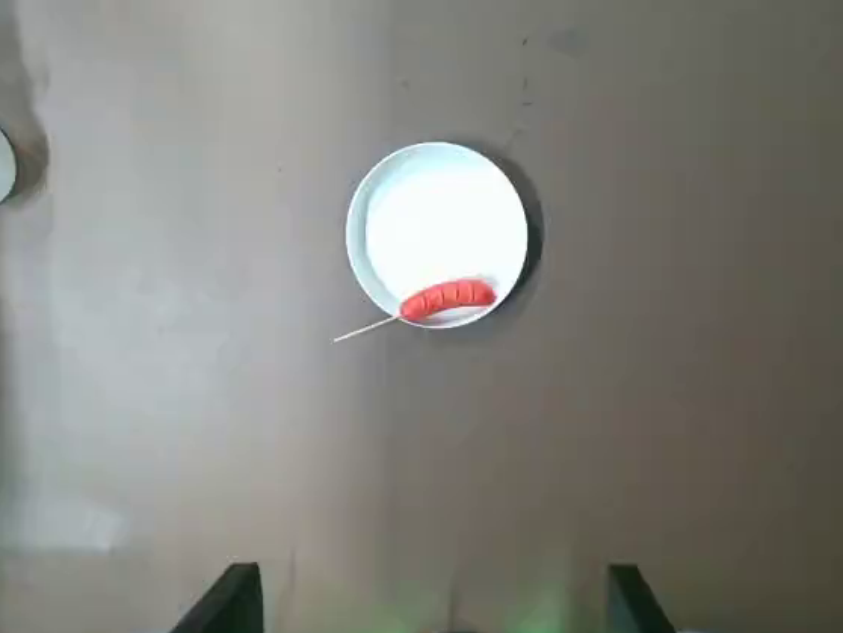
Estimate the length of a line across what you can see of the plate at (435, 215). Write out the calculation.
Actual size: about 18.6 cm
Edge pixels: (436, 142), (436, 328)
Size in the image = 328 - 142 = 186 px
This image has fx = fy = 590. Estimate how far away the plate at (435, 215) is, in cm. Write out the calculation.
Distance from the camera = focal length * actual size / size in the image = 590 * 18.6 / 186 = 59.0 cm
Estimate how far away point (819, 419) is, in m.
0.623
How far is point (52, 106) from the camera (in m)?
0.610
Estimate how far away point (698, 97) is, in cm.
55.8
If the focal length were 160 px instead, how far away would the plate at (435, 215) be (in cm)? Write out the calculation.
Distance from the camera = focal length * actual size / size in the image = 160 * 18.6 / 186 = 16.0 cm
